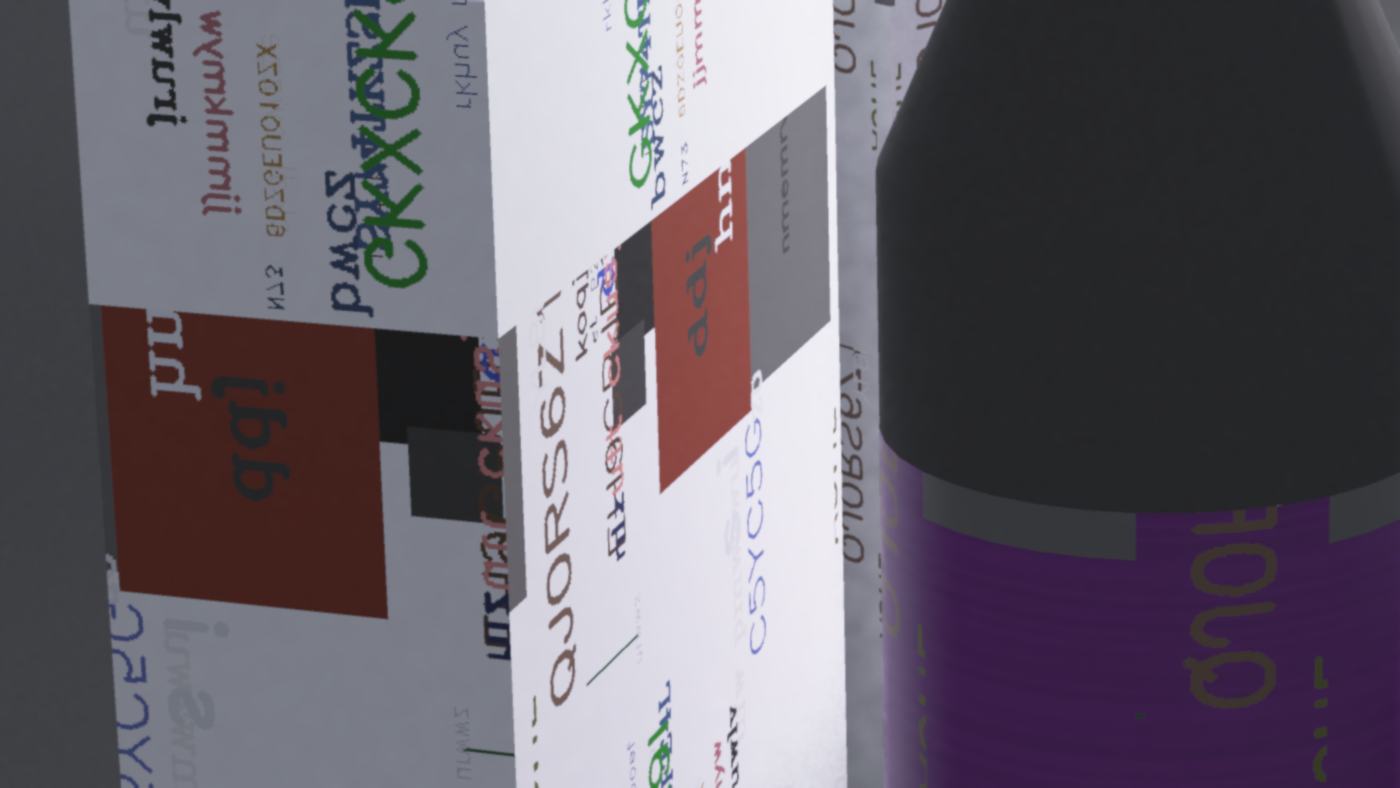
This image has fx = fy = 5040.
the spot at pixel 1356,3 camera depth: 65.1 cm
the spot at pixel 887,246 depth value: 66.6 cm
the spot at pixel 887,246 distance from the spot at pixel 736,759: 16.3 cm
